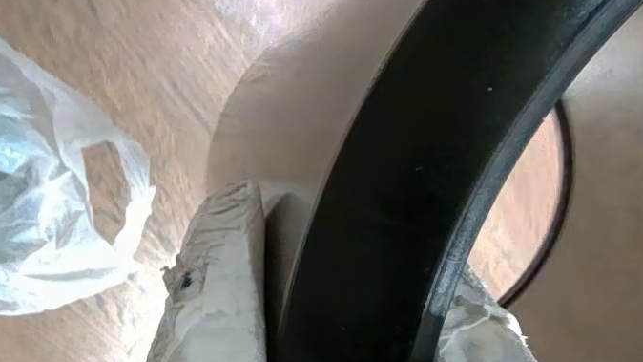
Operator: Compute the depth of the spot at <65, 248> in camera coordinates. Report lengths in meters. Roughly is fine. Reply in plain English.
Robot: Measured from the camera, the spot at <65, 248> is 0.41 meters away.
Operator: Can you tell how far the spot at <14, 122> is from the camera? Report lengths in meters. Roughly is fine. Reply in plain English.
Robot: From the viewpoint of this photo, the spot at <14, 122> is 0.38 meters away.
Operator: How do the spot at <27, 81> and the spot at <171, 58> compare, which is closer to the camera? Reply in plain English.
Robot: In the depth comparison of the spot at <27, 81> and the spot at <171, 58>, the closer one is the spot at <27, 81>.
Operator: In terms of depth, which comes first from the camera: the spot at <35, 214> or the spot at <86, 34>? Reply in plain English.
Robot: Between the spot at <35, 214> and the spot at <86, 34>, the one more in the foreground is the spot at <35, 214>.
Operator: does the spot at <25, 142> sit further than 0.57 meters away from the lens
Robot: No.
